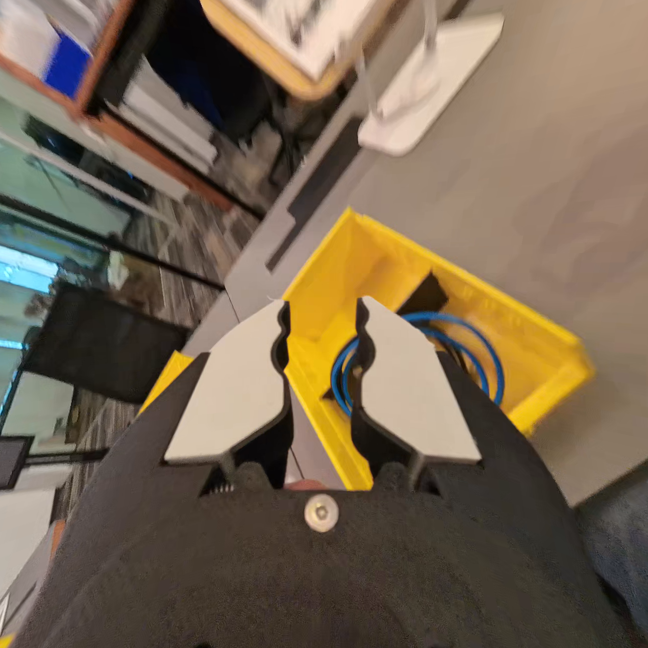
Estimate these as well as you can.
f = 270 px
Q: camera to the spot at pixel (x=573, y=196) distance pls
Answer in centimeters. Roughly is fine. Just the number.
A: 29
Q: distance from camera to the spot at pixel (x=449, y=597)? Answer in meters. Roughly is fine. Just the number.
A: 0.04
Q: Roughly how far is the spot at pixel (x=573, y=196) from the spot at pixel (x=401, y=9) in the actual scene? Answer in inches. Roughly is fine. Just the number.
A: 99
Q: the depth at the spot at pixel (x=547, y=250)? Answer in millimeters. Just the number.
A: 289
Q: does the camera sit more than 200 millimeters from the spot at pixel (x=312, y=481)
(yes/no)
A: yes
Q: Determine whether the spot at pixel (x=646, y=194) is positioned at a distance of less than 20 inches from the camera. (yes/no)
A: yes
